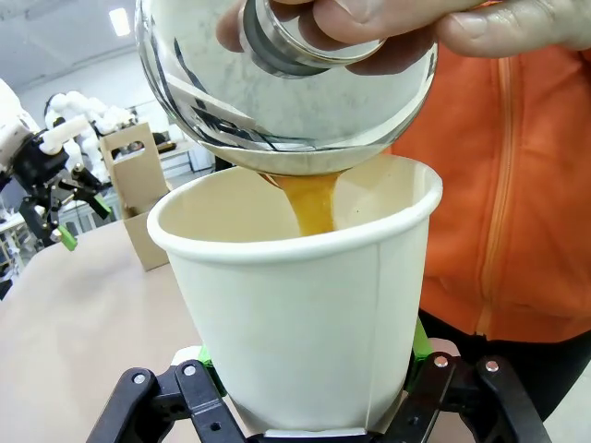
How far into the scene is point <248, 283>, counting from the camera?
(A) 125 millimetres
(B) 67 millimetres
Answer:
B
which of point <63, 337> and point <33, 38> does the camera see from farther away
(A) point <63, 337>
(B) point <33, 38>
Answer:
B
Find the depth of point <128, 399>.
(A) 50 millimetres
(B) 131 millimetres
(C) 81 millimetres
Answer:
C
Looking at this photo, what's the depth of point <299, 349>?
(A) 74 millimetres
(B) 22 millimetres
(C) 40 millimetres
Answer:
A
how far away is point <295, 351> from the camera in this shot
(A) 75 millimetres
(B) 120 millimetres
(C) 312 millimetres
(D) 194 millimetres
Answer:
A
